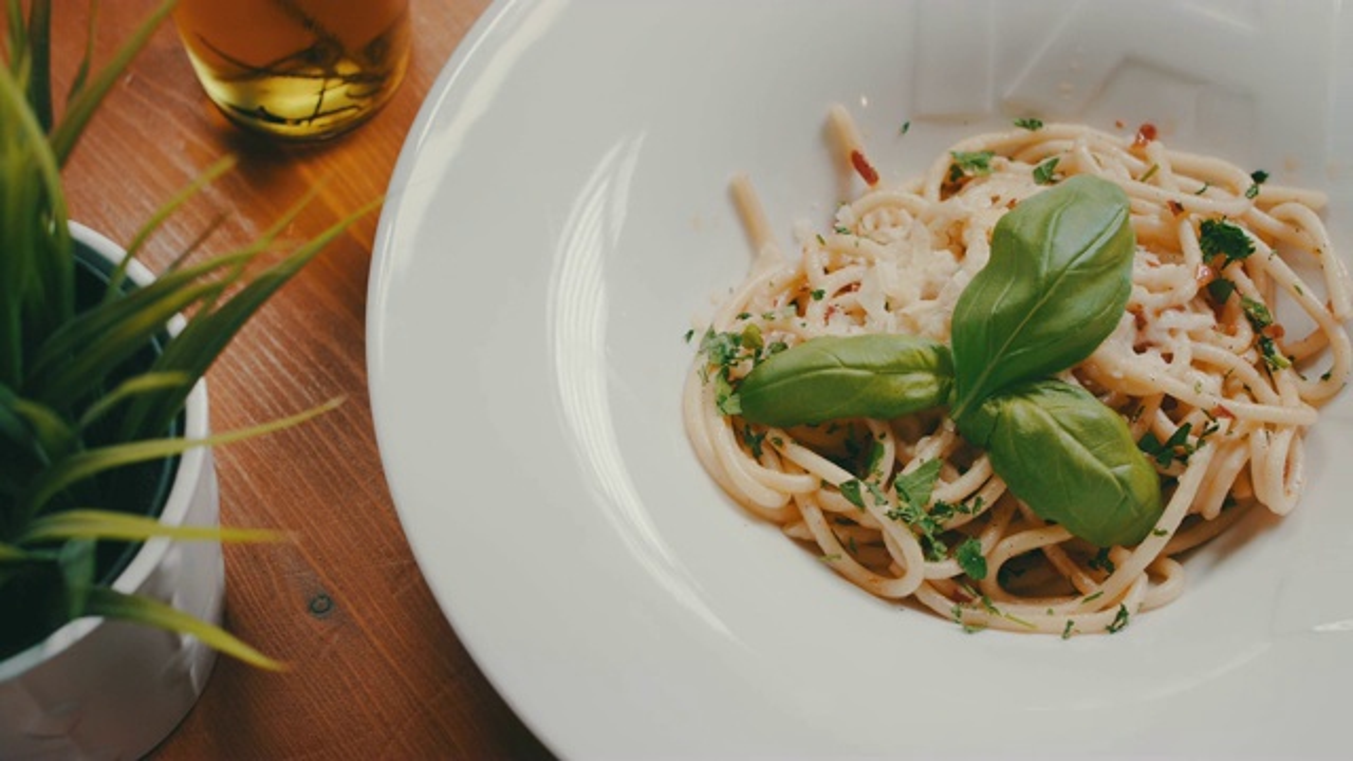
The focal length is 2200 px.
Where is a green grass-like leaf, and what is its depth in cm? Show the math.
Pixel: (142, 455)
Edges: (24, 497), (341, 400)
Size in the image = sqrt((341 - 24)^2 + (497 - 400)^2) = 332 px
Real size ≈ 5.5 cm
Depth = focal length * real size / size in the image = 2200 * 5.5 / 332 = 36.4 cm
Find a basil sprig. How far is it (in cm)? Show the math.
Pixel: (1005, 366)
Edges: (738, 392), (1106, 337)
Size in the image = sqrt((1106 - 738)^2 + (392 - 337)^2) = 372 px
Real size ≈ 7.8 cm
Depth = focal length * real size / size in the image = 2200 * 7.8 / 372 = 46.1 cm
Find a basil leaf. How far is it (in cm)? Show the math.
Pixel: (1045, 288)
Edges: (954, 417), (1117, 187)
Size in the image = sqrt((1117 - 954)^2 + (417 - 187)^2) = 282 px
Real size ≈ 5.9 cm
Depth = focal length * real size / size in the image = 2200 * 5.9 / 282 = 46.0 cm
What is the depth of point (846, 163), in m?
0.53
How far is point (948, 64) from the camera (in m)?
0.53
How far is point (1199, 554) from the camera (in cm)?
48.9
